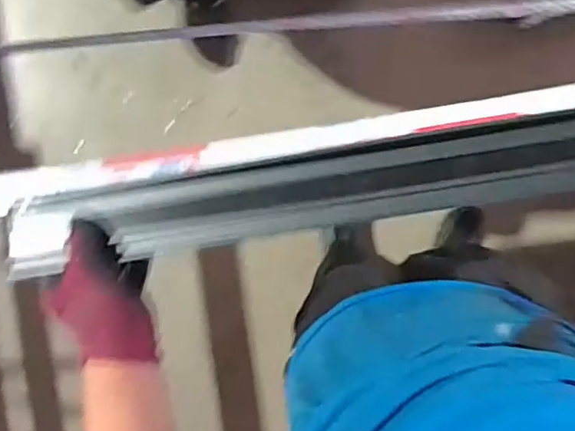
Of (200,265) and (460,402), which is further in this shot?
(200,265)

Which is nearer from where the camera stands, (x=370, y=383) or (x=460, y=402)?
(x=460, y=402)

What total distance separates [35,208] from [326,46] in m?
0.931

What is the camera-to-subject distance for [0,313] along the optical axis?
1.437m

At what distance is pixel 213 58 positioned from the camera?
137.8cm

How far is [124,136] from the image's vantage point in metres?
1.442

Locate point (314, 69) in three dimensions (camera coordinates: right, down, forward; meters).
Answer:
(0.068, -0.363, 1.373)

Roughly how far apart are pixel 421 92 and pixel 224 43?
0.513 m

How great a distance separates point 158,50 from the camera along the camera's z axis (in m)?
1.400

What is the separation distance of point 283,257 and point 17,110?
742 millimetres

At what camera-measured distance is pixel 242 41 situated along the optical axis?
1.379m

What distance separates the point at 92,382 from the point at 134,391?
37mm

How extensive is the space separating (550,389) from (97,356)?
36.8cm

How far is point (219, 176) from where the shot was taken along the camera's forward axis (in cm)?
56.6

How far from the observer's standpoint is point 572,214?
140.8 centimetres

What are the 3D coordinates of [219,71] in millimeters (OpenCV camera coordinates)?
(-166, -361, 1407)

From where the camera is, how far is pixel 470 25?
1343 mm

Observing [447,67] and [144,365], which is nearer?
[144,365]

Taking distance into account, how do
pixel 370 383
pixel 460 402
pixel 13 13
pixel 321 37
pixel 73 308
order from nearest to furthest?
pixel 460 402 → pixel 370 383 → pixel 73 308 → pixel 321 37 → pixel 13 13

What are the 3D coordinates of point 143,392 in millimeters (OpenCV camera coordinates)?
(-121, 150, 507)

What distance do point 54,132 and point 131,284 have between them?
0.976 meters

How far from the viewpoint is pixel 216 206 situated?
583mm

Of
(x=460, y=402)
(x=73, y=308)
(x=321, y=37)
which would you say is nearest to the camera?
(x=460, y=402)
